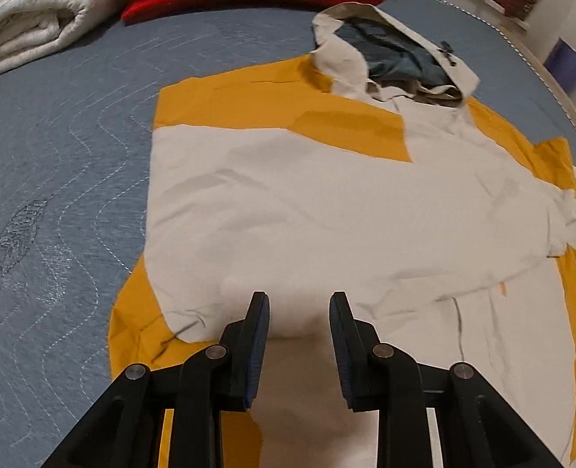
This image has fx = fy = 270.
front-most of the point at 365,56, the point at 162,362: The point at 162,362.
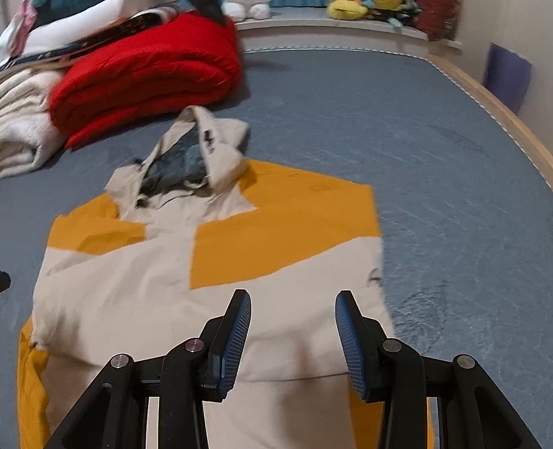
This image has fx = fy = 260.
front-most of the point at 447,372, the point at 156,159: The point at 447,372.
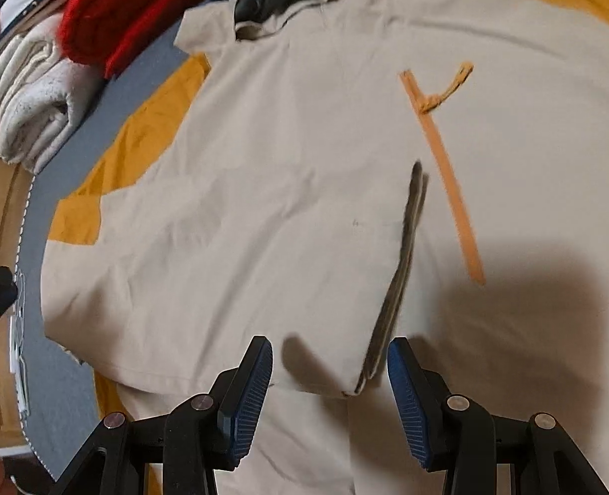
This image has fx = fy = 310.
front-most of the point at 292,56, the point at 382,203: The point at 382,203.
